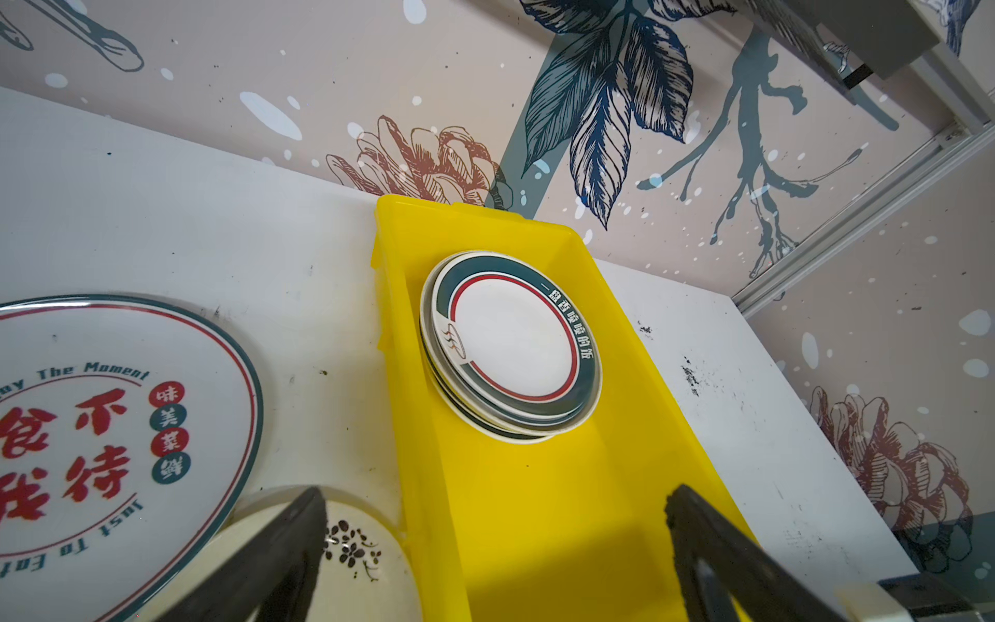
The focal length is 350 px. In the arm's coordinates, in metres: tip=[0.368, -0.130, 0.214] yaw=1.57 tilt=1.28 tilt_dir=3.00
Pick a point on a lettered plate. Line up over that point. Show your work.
Lettered plate: pixel (132, 398)
Going straight down, the gripper lands at: (361, 607)
Gap right in the picture ~ -0.176 m
Gap up in the picture ~ 0.098 m
Picture right, in the arm's axes = (cos(yaw), sin(yaw)) = (cos(1.57), sin(1.57)) = (0.001, 1.000)
Picture up, in the arm's axes = (-sin(yaw), cos(yaw)) = (-1.000, 0.001)
Move = gap right * picture right + gap up * picture up = -0.176 * (0.001, 1.000) + 0.098 * (-1.000, 0.001) = (-0.098, -0.176) m
Goal = tip + move = (0.368, -0.130) + (-0.098, -0.176) = (0.270, -0.306) m
Length of the move = sqrt((-0.098)**2 + (-0.176)**2) = 0.201 m
Lined up before moving (within 0.02 m)? 0.201 >= 0.02, so no
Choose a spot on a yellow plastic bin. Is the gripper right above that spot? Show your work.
Yellow plastic bin: pixel (537, 536)
Going straight down, the gripper lands at: (361, 607)
Gap right in the picture ~ 0.129 m
Gap up in the picture ~ 0.046 m
Picture right, in the arm's axes = (cos(yaw), sin(yaw)) = (cos(1.57), sin(1.57)) = (0.001, 1.000)
Picture up, in the arm's axes = (-sin(yaw), cos(yaw)) = (-1.000, 0.001)
Move = gap right * picture right + gap up * picture up = 0.129 * (0.001, 1.000) + 0.046 * (-1.000, 0.001) = (-0.046, 0.129) m
Goal = tip + move = (0.368, -0.130) + (-0.046, 0.129) = (0.322, -0.001) m
Length of the move = sqrt((-0.046)**2 + 0.129**2) = 0.137 m
Lined up (within 0.02 m)? 0.137 >= 0.02, so no
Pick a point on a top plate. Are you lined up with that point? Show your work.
Top plate: pixel (513, 333)
Going straight down, the gripper lands at: (361, 607)
Gap right in the picture ~ 0.089 m
Gap up in the picture ~ 0.198 m
Picture right, in the arm's axes = (cos(yaw), sin(yaw)) = (cos(1.57), sin(1.57)) = (0.001, 1.000)
Picture up, in the arm's axes = (-sin(yaw), cos(yaw)) = (-1.000, 0.001)
Move = gap right * picture right + gap up * picture up = 0.089 * (0.001, 1.000) + 0.198 * (-1.000, 0.001) = (-0.198, 0.089) m
Goal = tip + move = (0.368, -0.130) + (-0.198, 0.089) = (0.170, -0.041) m
Length of the move = sqrt((-0.198)**2 + 0.089**2) = 0.217 m
Lined up (within 0.02 m)? 0.217 >= 0.02, so no
